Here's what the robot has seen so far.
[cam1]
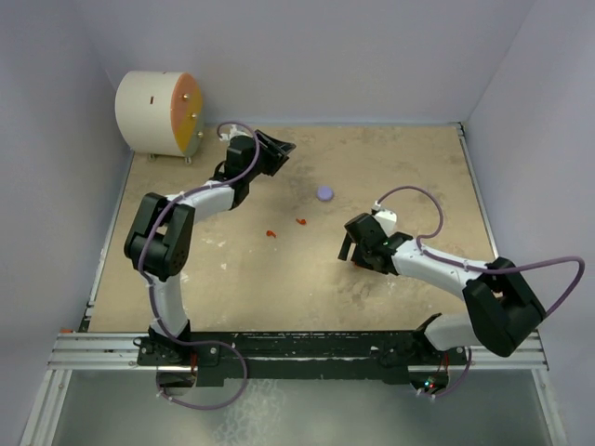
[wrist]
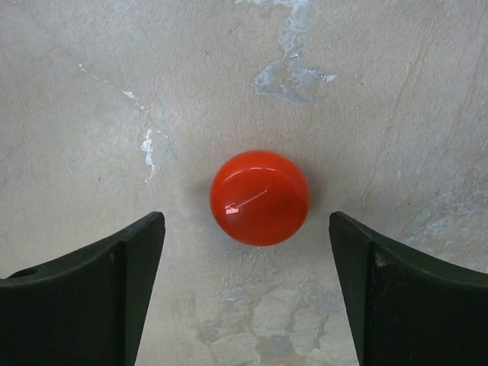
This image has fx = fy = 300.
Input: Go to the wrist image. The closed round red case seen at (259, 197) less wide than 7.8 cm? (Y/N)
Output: Y
